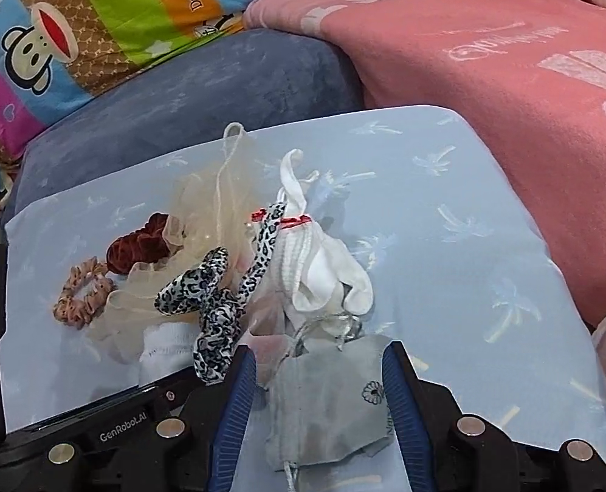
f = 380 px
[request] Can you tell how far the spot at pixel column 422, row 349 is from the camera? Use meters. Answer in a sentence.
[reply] The estimated depth of the spot at pixel column 422, row 349 from the camera is 0.223m.
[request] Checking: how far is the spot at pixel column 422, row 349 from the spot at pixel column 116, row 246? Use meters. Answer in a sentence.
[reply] The estimated distance from the spot at pixel column 116, row 246 to the spot at pixel column 422, row 349 is 0.256m.
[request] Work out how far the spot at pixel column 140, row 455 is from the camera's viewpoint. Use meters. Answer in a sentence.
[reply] The camera is separated from the spot at pixel column 140, row 455 by 0.067m.
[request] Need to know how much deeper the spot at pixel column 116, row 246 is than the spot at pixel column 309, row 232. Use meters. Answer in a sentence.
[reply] Measured from the camera, the spot at pixel column 116, row 246 sits behind the spot at pixel column 309, row 232 by 0.068m.
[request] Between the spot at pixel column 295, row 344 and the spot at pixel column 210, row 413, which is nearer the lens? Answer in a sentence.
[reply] In this photo, of the spot at pixel column 210, row 413 and the spot at pixel column 295, row 344, the one closer to the camera is the spot at pixel column 210, row 413.
